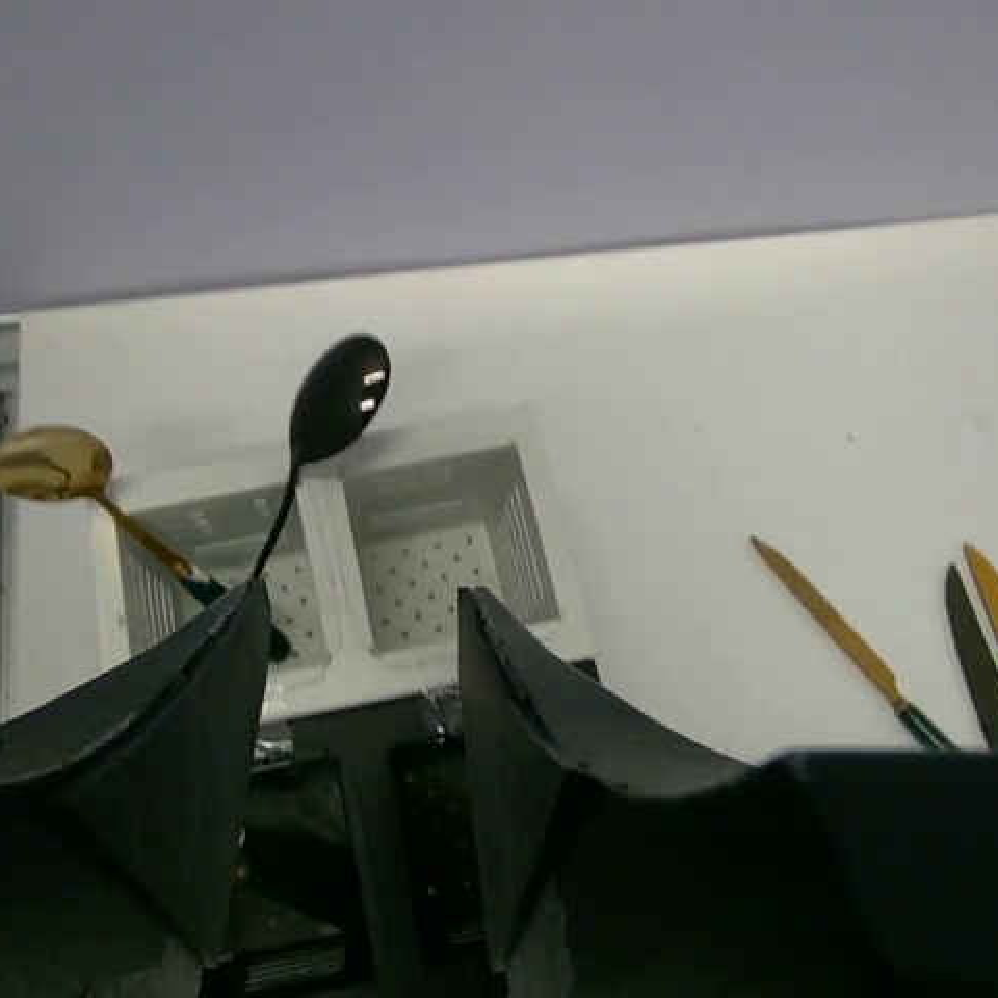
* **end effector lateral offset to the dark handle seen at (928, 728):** Right 287 millimeters.
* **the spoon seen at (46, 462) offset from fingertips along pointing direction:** 105 millimeters.
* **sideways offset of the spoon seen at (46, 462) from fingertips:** Left 114 millimeters.
